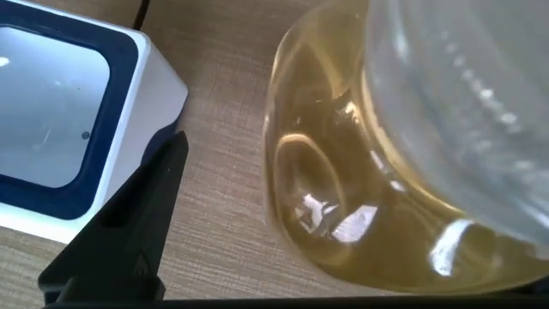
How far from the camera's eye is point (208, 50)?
0.670ft

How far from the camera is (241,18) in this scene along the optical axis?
0.704 ft

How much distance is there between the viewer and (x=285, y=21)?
218mm

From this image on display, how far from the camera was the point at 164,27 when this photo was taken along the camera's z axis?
20.5 cm

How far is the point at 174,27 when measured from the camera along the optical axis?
20.6 cm

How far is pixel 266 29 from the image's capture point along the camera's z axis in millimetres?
214
